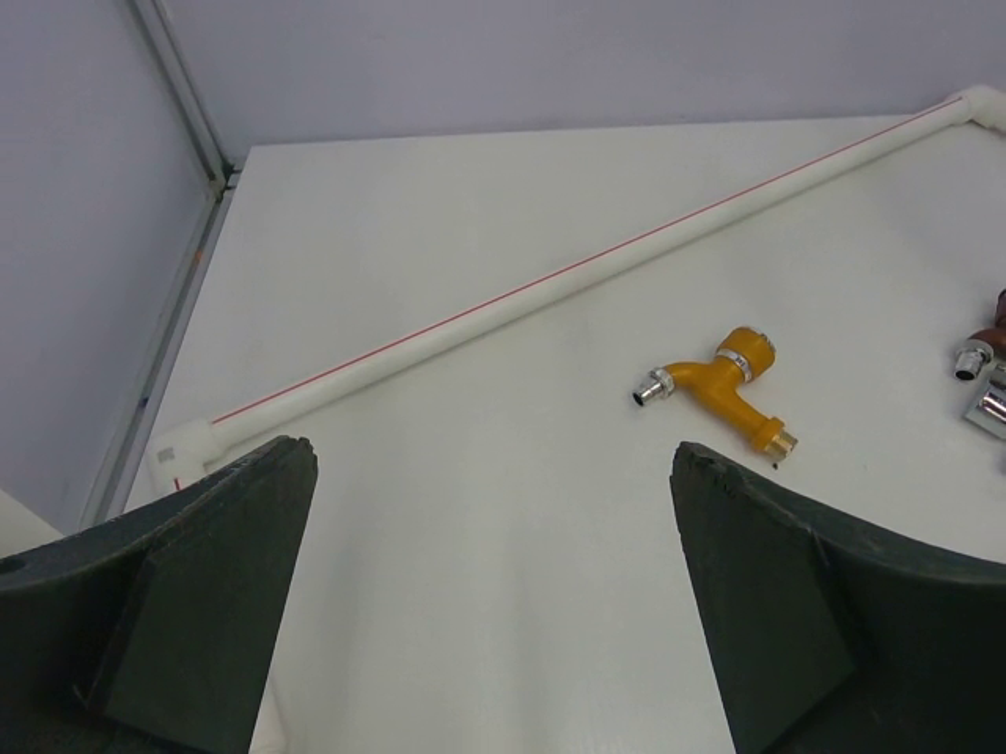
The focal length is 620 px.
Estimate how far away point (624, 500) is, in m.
0.42
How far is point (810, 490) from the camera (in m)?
0.42
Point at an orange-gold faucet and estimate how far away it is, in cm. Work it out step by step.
Pixel: (720, 385)
Edges: (715, 417), (753, 331)
Apparent size = √((753 - 715)² + (417 - 331)²) = 94 px
Physical size ≈ 7.2 cm
Depth = focal length × physical size / apparent size = 620 × 7.2 / 94 = 47.5 cm
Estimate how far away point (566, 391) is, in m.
0.48
